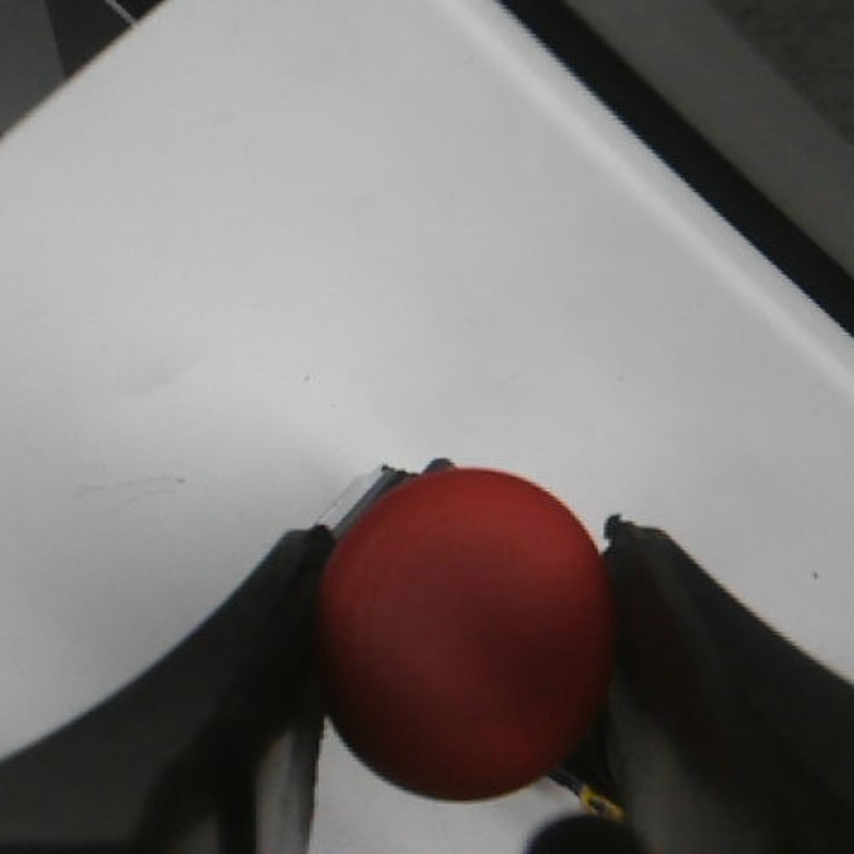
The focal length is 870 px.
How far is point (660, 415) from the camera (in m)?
0.266
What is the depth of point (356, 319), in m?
0.244
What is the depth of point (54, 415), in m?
0.216
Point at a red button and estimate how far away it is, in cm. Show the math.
Pixel: (467, 612)
Endpoints: (466, 468), (466, 797)
Apparent size = 797 − 468 = 329 px
True size ≈ 3.9 cm
Depth = focal length × true size ÷ apparent size = 870 × 3.9 ÷ 329 = 10.3 cm
